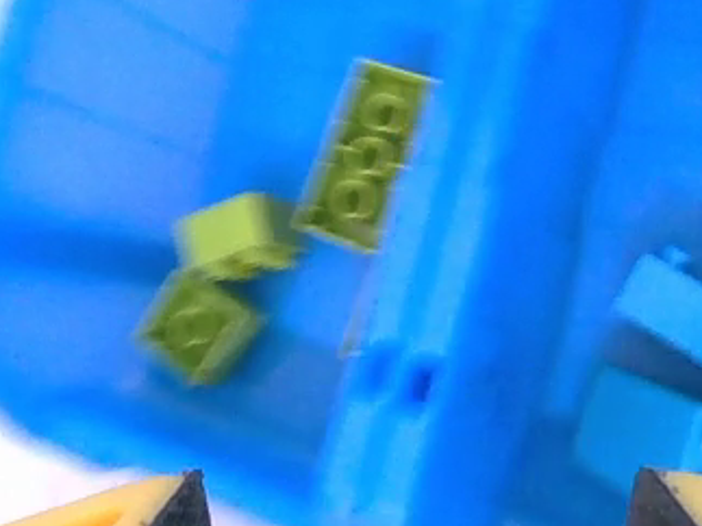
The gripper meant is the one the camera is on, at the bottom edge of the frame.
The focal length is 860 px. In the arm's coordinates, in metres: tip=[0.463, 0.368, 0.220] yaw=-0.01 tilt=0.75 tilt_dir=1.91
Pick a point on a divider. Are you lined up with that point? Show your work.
Divider: at (479, 172)
Going straight down, the gripper lands at: (597, 440)
Gap right in the picture ≈ -0.012 m
Gap up in the picture ≈ 0.062 m
Picture right, in the arm's axes = (cos(yaw), sin(yaw)) = (cos(-0.01), sin(-0.01)) = (1.000, -0.010)
Picture up, in the arm's axes = (-sin(yaw), cos(yaw)) = (0.010, 1.000)
Move = gap right * picture right + gap up * picture up = -0.012 * (1.000, -0.010) + 0.062 * (0.010, 1.000) = (-0.011, 0.062) m
Target = tip + move = (0.463, 0.368) + (-0.011, 0.062) = (0.452, 0.430) m
Length of the move = sqrt((-0.011)^2 + 0.062^2) = 0.063 m
Lined up (within 0.02 m)? 0.063 >= 0.02, so no
